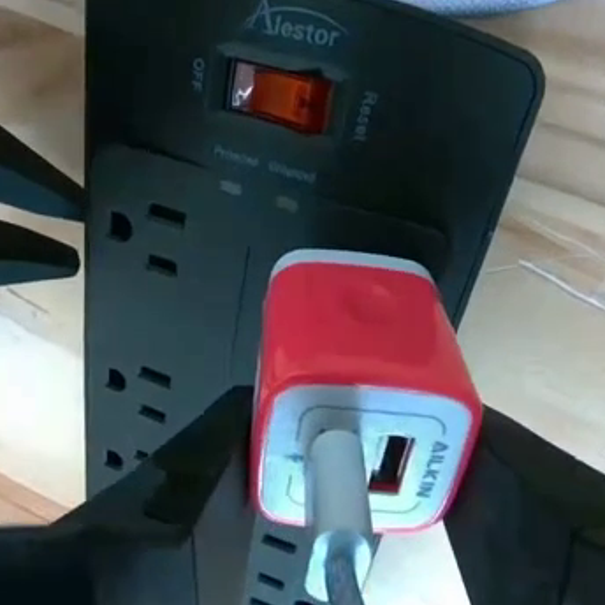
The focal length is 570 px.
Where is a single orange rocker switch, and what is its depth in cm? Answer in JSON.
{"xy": [287, 95], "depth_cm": 10.7}
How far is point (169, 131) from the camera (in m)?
0.12
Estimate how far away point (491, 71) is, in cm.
9.8
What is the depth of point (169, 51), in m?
0.11
